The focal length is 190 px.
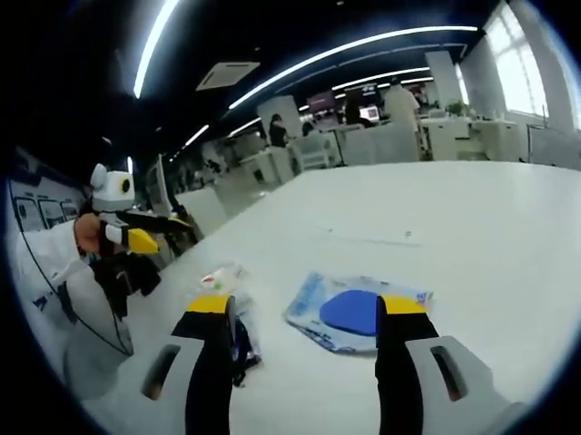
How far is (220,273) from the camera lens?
1.218 ft

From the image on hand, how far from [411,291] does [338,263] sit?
6.63 inches

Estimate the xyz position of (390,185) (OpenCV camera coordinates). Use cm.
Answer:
(32.4, -9.5, 63.5)

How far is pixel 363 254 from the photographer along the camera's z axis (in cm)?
37.7

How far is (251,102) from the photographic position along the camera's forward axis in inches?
179.62

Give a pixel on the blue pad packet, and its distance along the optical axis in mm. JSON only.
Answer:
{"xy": [359, 311], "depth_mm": 245}

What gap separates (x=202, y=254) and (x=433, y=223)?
70.5 centimetres

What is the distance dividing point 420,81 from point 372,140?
483.8 centimetres

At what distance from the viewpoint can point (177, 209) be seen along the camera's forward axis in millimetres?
679

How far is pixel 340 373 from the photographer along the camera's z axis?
0.572ft

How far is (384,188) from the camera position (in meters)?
0.621

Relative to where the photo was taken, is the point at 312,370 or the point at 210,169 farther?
the point at 210,169

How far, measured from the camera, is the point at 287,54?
2.815m

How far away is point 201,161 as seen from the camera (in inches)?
186.31

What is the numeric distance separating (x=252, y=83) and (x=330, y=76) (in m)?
2.040

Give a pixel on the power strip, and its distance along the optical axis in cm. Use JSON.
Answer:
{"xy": [372, 238], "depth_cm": 40.9}

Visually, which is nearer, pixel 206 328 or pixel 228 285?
pixel 206 328

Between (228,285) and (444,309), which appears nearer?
(444,309)

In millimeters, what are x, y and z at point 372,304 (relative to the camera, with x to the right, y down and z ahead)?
(106, 138, 246)
